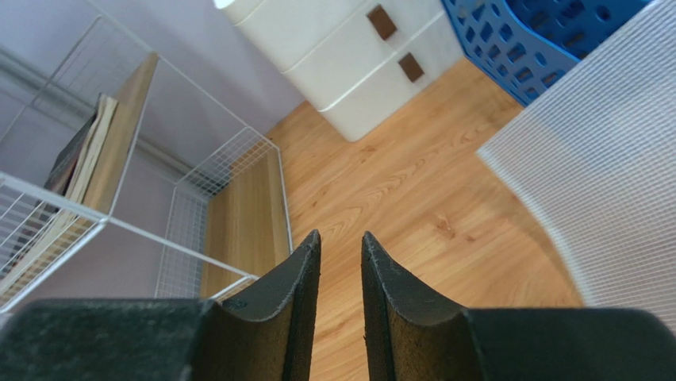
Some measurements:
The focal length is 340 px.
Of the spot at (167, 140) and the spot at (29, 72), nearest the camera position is the spot at (29, 72).
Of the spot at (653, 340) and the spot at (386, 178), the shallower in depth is the spot at (653, 340).
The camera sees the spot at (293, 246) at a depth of 49.3 centimetres.
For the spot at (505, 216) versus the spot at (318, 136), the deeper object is the spot at (318, 136).
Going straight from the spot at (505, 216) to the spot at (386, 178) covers 16.1 centimetres.
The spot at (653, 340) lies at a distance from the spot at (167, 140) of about 74.8 centimetres.
